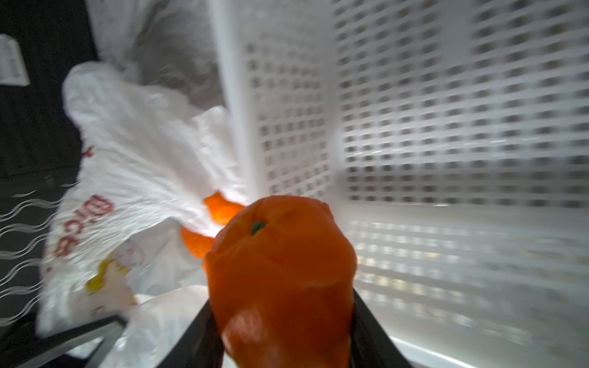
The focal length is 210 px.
**distance from camera to the squashed-looking orange located at (280,254) in cm? Just the number.**
7.3

**Check whether pixel (234,281) lies at a greater depth than pixel (359,83).**
nope

**How far back from the lens is pixel (108,94) in cm? Just the number.**
19.0

**i need the depth for pixel (390,13)
In cm, please. Just the number.**
16.6

**What depth would a depth sensor at the camera report for pixel (97,327) in cm? Just the number.**
18.2

